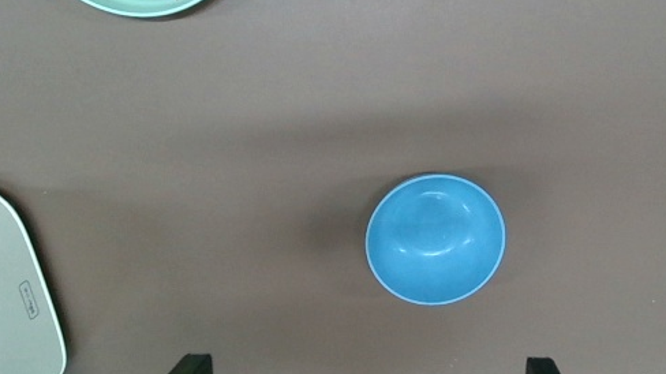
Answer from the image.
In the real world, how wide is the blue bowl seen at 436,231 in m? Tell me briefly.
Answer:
The blue bowl seen at 436,231 is roughly 0.135 metres across.
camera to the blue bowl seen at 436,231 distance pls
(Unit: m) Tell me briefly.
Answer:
The camera is separated from the blue bowl seen at 436,231 by 0.553 metres.
